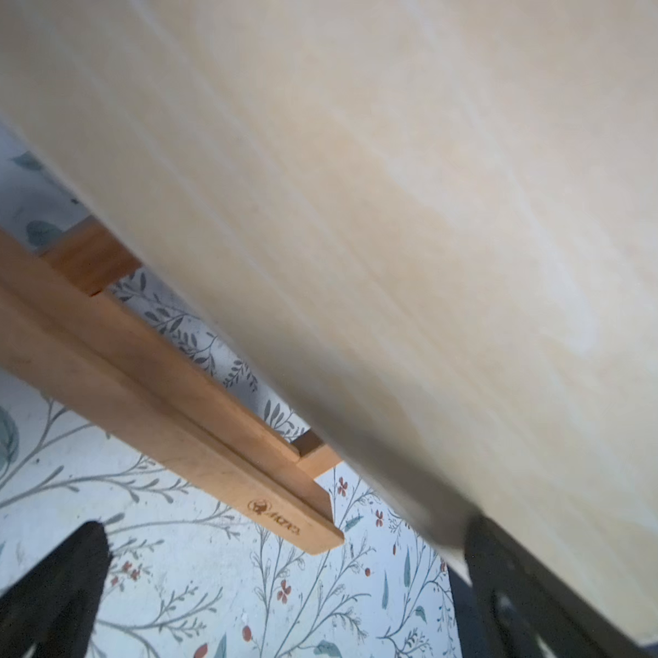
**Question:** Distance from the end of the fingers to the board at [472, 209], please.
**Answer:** 8.3 cm

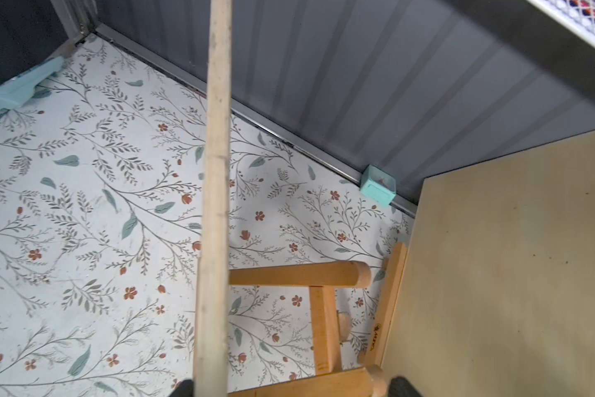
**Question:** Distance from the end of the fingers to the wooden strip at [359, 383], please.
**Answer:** 10.3 cm

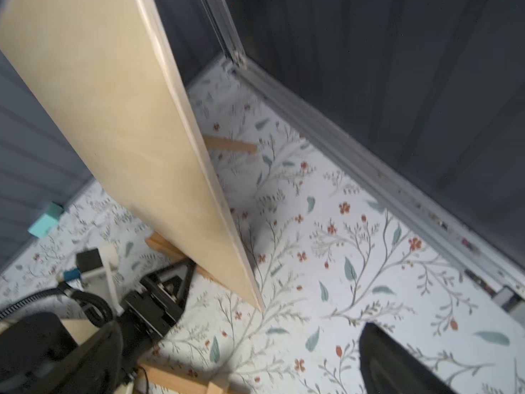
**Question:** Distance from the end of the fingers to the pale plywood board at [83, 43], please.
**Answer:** 18.0 cm

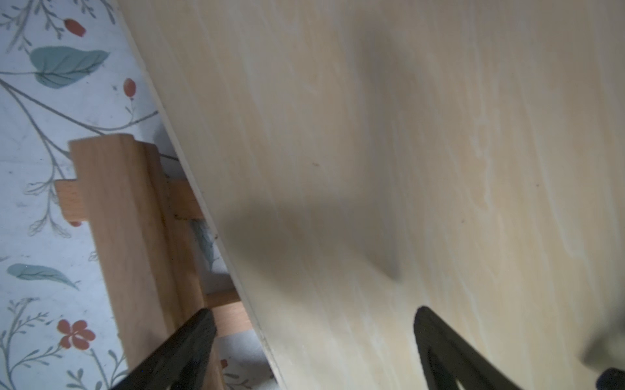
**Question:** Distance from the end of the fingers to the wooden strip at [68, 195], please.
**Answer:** 12.4 cm

